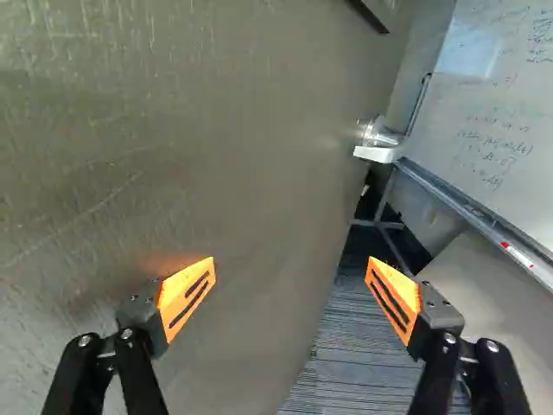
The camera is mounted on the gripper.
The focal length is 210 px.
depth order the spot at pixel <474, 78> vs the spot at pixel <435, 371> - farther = The spot at pixel <474, 78>
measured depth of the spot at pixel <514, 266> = 83.0 cm
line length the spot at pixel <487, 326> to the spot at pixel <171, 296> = 131.6 cm
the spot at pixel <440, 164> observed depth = 113.9 cm
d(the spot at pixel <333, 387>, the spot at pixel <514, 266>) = 91.4 cm
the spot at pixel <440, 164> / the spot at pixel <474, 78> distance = 41.8 cm
